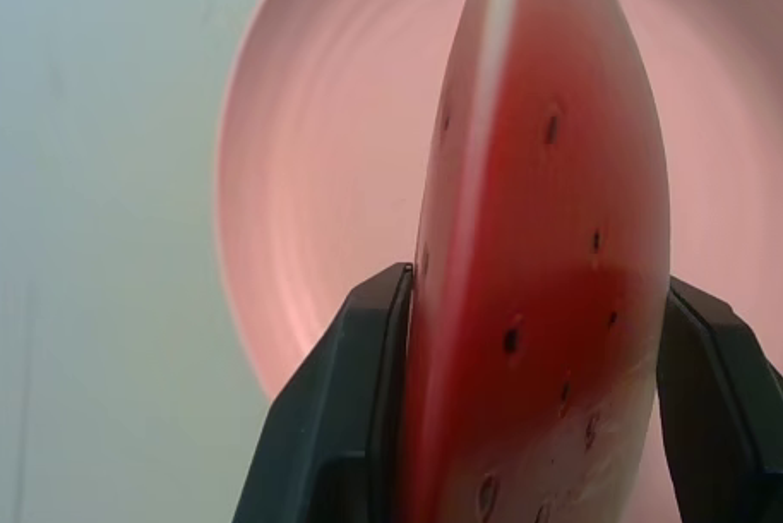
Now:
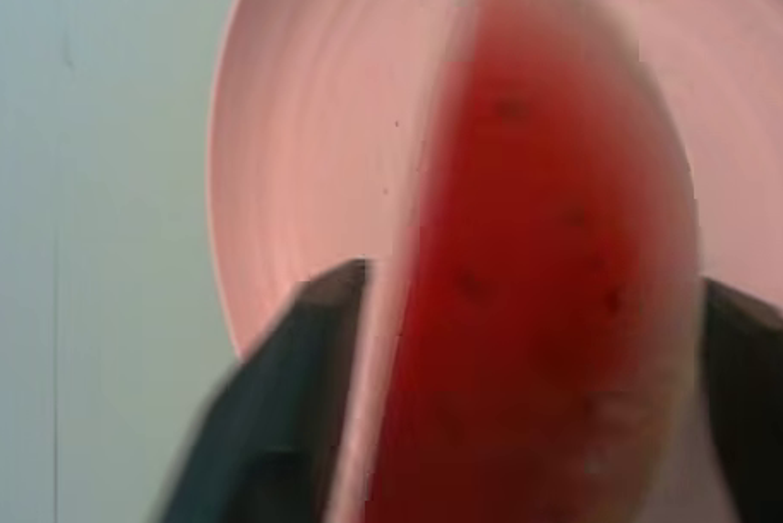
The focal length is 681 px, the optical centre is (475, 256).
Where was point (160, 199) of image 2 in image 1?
[148, 213]
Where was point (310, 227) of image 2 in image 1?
[304, 224]
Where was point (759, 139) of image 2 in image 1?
[676, 130]
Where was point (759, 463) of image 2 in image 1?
on the gripper
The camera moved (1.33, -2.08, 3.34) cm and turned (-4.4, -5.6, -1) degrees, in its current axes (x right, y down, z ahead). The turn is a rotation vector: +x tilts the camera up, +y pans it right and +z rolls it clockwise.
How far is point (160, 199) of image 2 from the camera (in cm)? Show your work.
Match in image 1: (148, 213)
Lens distortion: small
Corrected for the turn = (148, 213) rotated by (4.4, 5.6, 1) degrees = (225, 158)
Disparity in x = 225 - 160 = 65 px
Pixels from centre = 225 - 475 = -250 px
Depth = (focal length * move right - pixels from centre * move ahead) / disparity = (681 * 1.33 - (-250) * 3.34) / 65 = (905.73 - (-835)) / 65 = 1740.73 / 65 = 26.8 cm
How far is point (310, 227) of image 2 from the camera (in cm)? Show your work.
Match in image 1: (304, 224)
Lens distortion: small
Corrected for the turn = (304, 224) rotated by (4.4, 5.6, 1) degrees = (373, 170)
Disparity in x = 373 - 310 = 63 px
Pixels from centre = 373 - 475 = -102 px
Depth = (focal length * move right - pixels from centre * move ahead) / disparity = (681 * 1.33 - (-102) * 3.34) / 63 = (905.73 - (-340.68)) / 63 = 1246.41 / 63 = 19.8 cm
